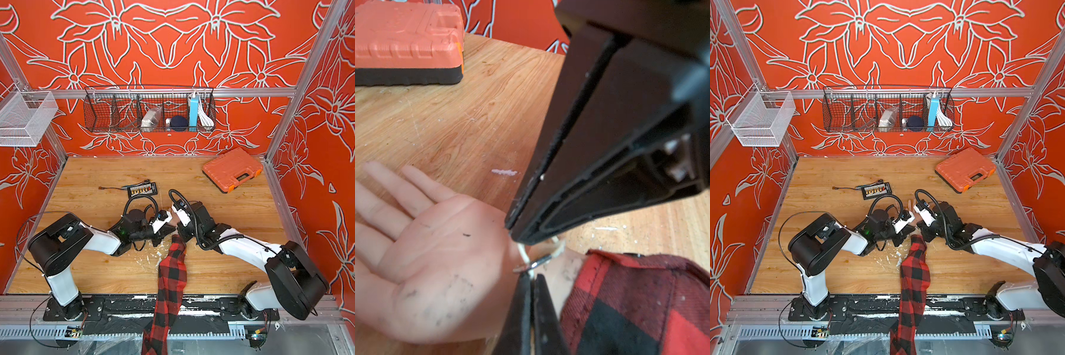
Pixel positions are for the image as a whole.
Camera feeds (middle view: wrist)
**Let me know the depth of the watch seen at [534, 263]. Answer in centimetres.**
10.1 cm

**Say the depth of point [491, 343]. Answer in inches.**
5.1 in

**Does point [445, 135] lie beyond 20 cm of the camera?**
yes

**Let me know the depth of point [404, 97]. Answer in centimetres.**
29.5 cm

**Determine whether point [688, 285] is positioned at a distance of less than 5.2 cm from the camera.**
no

